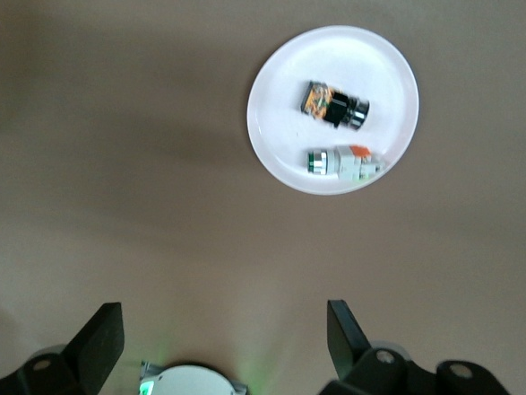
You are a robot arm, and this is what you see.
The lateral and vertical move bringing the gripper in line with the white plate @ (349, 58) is 5 inches to the right and 6 inches up.
